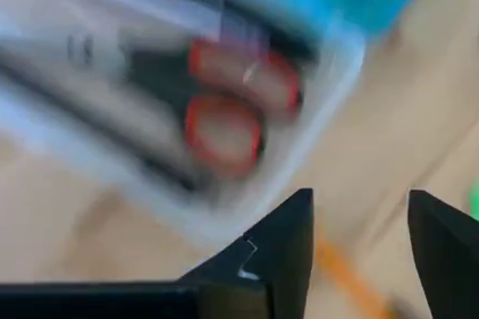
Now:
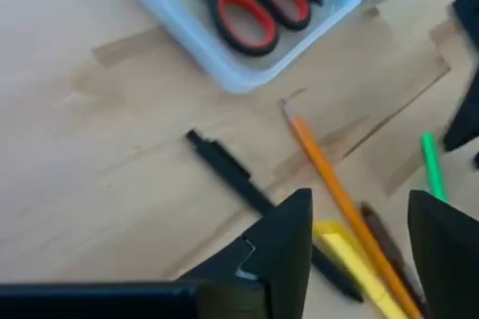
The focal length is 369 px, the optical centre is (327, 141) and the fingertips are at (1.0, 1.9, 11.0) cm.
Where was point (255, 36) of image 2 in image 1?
[239, 146]
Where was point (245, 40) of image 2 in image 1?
[228, 154]
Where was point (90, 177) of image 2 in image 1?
out of view
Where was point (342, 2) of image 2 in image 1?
[342, 69]
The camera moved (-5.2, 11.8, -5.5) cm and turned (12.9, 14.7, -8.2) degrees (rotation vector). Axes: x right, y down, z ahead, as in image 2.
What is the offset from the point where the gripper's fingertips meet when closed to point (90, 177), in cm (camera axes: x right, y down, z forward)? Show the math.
In image 1: out of view, so can't triangulate
Depth ≈ 17.7 cm
Right of the camera ≈ -11.5 cm
Down from the camera ≈ 1.8 cm
Offset = (right, down, depth) − fingertips = (-11.5, 1.8, 17.7) − (1.0, 1.9, 11.0) = (-12.5, -0.1, 6.7) cm
Between the fingers? no
